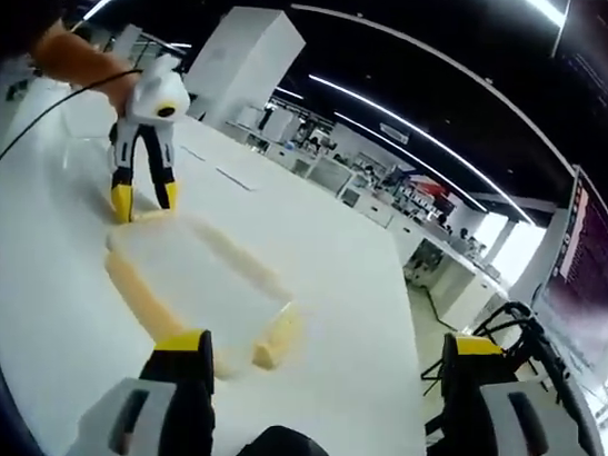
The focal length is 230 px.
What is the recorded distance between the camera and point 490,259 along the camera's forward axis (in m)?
4.162

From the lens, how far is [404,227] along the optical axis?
224.9cm

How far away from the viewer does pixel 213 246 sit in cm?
28.2

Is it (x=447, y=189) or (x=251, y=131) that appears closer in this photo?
(x=251, y=131)

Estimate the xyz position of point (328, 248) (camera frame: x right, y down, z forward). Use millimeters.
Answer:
(50, 42, 479)

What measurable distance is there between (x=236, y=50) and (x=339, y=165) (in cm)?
235.5

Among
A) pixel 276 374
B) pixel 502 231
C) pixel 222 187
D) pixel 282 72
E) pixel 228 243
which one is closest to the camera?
pixel 276 374

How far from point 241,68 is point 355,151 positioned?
3.001 metres

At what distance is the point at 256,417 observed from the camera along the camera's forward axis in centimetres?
12.0

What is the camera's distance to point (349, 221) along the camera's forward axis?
2.662 feet

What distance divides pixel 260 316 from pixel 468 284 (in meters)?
2.770

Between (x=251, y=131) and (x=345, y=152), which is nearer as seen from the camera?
(x=251, y=131)

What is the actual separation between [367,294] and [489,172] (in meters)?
5.087

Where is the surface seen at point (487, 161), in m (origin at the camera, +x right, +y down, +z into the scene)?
(3.445, -1.307, 3.325)

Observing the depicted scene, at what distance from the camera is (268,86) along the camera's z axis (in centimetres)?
326.6

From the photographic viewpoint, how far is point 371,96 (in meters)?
4.117

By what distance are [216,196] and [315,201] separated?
17.12 inches

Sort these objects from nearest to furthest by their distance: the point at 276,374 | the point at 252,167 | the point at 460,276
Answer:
the point at 276,374 → the point at 252,167 → the point at 460,276

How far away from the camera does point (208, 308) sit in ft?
0.632

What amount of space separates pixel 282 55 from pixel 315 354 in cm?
400.7

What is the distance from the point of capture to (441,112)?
9.998 ft

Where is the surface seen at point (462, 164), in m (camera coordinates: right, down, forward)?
(3.330, -1.398, 4.010)

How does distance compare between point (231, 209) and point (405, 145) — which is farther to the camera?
point (405, 145)
